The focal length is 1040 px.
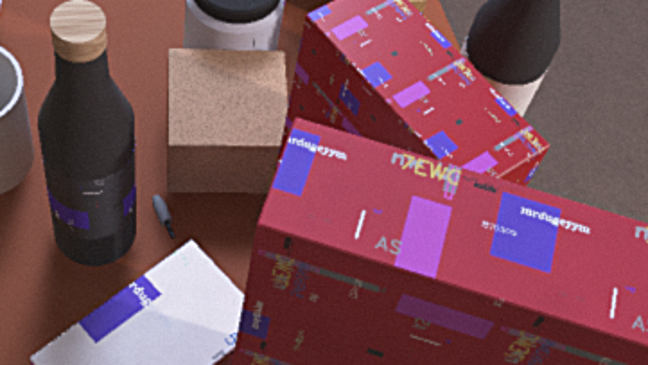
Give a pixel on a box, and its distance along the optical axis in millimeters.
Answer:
(462, 338), 449 millimeters

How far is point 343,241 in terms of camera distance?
418mm

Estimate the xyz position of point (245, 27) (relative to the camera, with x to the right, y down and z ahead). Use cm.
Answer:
(-5.8, -11.4, 76.4)

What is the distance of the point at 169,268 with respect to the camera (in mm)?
667

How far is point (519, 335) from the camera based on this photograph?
17.06 inches

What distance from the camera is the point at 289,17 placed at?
0.886 m

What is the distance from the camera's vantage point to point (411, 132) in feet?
1.885

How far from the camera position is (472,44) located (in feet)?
2.381

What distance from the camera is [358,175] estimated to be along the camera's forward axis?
0.436 m

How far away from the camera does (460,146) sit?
0.572 m
